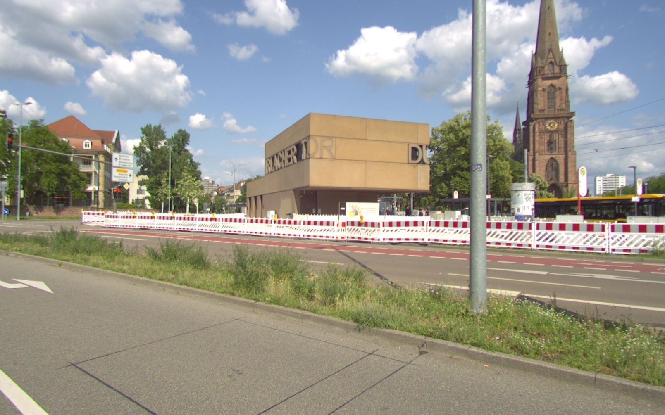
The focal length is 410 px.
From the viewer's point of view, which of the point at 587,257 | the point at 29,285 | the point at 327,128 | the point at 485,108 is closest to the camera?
the point at 485,108

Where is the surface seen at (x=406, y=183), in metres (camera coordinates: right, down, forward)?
(5.13, -1.61, 29.19)

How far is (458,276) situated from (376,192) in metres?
21.0

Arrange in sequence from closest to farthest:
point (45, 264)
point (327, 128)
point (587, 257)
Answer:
point (45, 264) → point (587, 257) → point (327, 128)

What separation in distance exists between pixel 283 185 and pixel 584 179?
19.8 metres

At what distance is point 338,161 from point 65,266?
63.6 ft

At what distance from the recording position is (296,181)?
2882 centimetres

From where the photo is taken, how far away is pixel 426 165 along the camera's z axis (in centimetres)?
3000

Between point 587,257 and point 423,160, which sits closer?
point 587,257

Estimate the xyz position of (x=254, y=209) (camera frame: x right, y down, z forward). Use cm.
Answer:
(-826, 18, 4302)

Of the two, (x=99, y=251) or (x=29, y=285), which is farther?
(x=99, y=251)

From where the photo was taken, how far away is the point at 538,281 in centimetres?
913

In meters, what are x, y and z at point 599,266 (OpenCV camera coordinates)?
(7.14, 1.52, 11.67)

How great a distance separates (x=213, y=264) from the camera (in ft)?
33.3

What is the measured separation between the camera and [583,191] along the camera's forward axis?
64.0 ft

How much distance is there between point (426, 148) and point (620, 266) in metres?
19.4

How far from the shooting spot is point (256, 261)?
9.11m

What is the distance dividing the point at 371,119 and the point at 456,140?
186 feet

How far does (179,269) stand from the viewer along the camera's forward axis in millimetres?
9529

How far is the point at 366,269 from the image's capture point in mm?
10826

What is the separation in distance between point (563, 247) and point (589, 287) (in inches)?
260

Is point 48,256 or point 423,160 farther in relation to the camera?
point 423,160

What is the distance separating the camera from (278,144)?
33.6 meters
